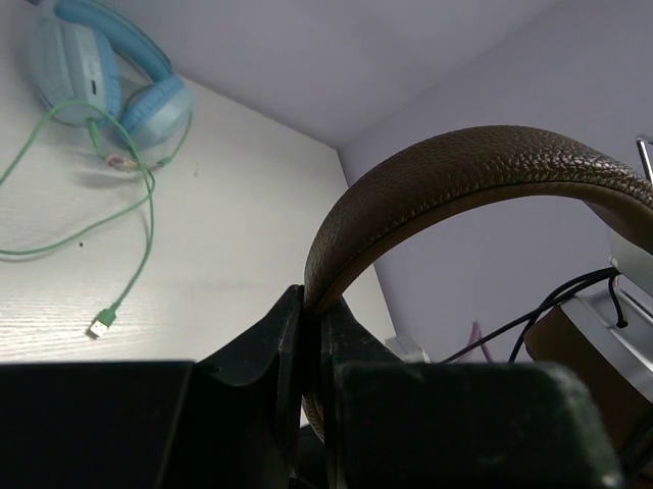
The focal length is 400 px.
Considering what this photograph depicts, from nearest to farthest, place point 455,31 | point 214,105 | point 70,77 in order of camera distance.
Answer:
point 70,77, point 214,105, point 455,31

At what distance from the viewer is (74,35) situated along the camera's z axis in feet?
1.335

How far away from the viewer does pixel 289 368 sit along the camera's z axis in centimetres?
8.3

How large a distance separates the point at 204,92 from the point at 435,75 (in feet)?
1.579

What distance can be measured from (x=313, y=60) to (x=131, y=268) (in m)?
0.488

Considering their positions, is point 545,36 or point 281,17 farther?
point 545,36

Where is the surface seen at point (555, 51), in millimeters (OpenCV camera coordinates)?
(420, -370, 733)

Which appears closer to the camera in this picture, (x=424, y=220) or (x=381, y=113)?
(x=424, y=220)

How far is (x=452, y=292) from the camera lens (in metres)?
0.825

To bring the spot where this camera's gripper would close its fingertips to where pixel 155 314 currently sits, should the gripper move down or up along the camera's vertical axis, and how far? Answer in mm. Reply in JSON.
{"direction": "down", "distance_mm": 56}

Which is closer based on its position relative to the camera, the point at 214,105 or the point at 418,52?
the point at 214,105

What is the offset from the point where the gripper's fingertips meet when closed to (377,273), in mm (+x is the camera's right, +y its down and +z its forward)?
(117, 38, 783)

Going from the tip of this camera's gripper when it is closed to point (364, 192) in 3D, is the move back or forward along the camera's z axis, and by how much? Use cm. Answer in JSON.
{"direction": "back", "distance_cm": 4.2}

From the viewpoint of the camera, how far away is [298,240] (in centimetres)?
72.0

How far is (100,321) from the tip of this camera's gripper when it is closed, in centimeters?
33.4

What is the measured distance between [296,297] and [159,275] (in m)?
0.395

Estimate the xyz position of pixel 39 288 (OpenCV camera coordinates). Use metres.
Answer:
(-0.270, 0.036, 0.368)

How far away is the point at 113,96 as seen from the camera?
431mm

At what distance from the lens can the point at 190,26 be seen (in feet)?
1.906

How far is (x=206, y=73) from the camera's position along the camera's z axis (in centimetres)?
67.1

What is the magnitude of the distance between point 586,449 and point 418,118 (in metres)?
0.933

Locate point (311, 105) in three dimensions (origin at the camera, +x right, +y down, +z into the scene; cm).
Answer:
(-3.7, -30.0, 82.6)

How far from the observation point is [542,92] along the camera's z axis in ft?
2.440

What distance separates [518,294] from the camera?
74.9 cm

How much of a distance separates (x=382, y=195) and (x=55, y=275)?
0.399 meters

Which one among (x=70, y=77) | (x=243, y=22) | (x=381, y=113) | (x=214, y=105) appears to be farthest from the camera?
(x=381, y=113)

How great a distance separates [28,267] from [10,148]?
128mm
